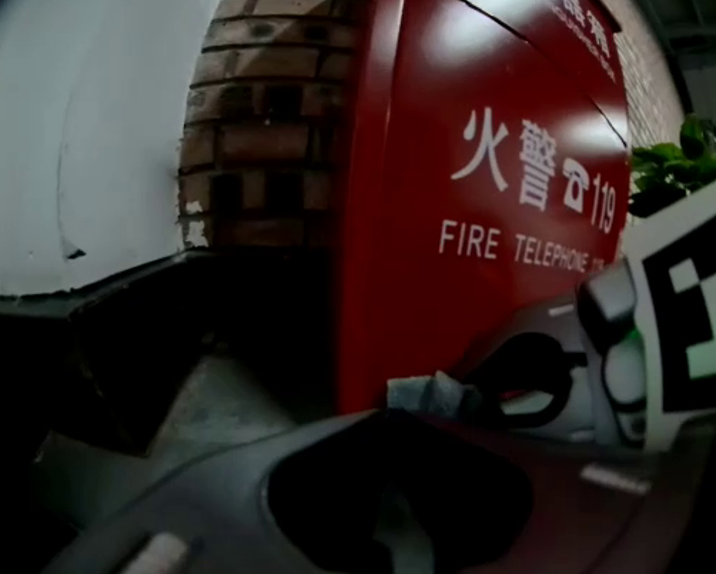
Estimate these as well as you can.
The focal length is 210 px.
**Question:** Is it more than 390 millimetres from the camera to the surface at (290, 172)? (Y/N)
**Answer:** N

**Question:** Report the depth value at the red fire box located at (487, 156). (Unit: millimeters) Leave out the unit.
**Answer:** 102

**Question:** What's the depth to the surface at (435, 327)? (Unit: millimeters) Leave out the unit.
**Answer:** 126

